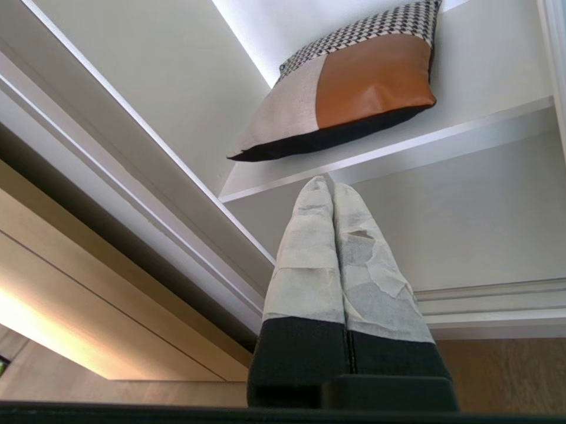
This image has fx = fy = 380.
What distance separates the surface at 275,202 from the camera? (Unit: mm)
1091 millimeters.
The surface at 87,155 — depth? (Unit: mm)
742 millimeters.
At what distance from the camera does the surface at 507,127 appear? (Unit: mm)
1080 millimeters.
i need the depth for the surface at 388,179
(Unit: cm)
132.5 centimeters.
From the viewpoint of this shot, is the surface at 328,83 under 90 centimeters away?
Yes.
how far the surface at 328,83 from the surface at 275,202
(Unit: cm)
47.0 centimeters.
